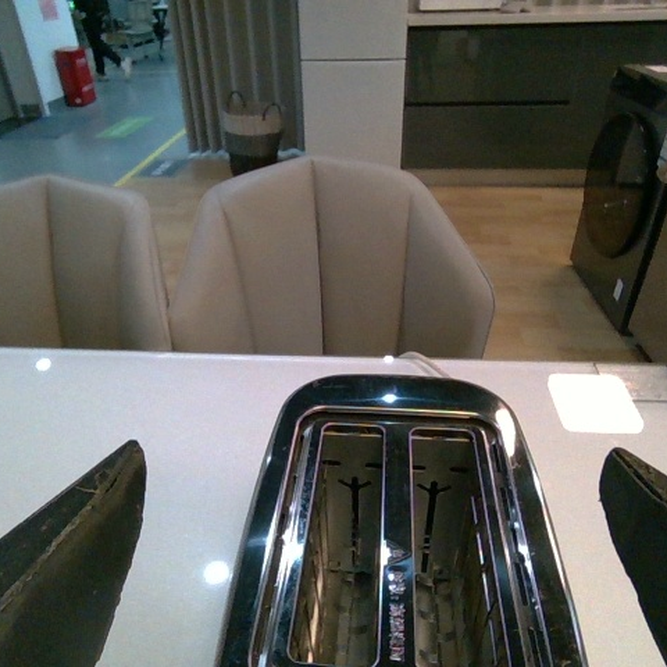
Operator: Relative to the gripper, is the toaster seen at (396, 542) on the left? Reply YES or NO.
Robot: NO
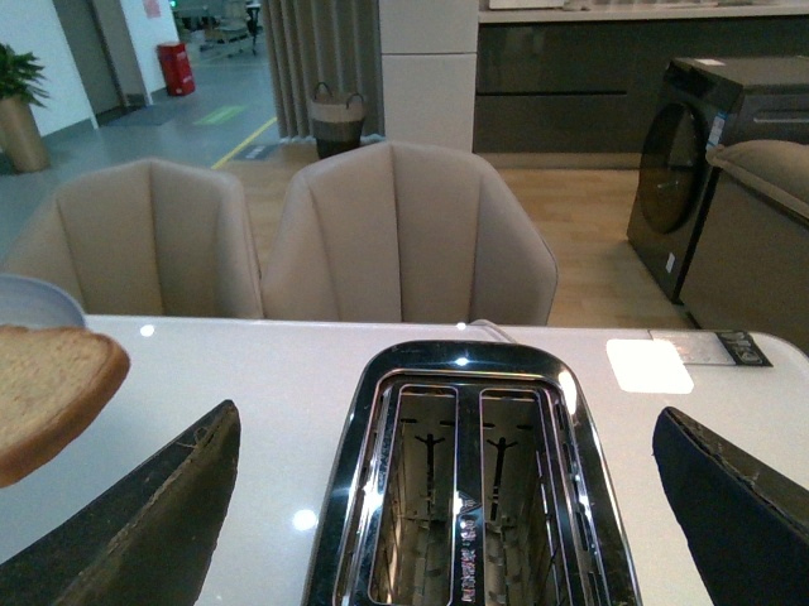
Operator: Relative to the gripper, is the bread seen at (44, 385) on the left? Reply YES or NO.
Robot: YES
